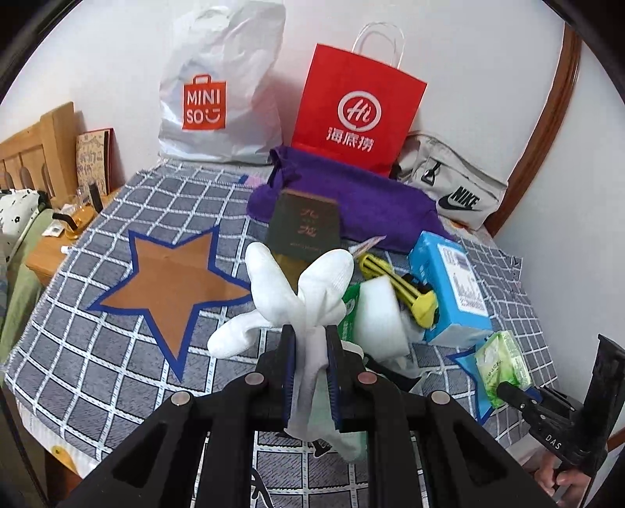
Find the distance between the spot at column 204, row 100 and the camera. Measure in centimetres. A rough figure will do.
I'd say 29 centimetres.
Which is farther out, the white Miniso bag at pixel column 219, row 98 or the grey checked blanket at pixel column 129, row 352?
The white Miniso bag is more distant.
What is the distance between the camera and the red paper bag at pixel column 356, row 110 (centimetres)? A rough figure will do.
Depth: 38 centimetres.
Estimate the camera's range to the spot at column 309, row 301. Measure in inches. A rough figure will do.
Estimated at 5 inches.
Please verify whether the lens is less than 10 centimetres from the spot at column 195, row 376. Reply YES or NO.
NO
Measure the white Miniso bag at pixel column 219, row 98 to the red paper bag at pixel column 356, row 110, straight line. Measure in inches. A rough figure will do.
~10 inches
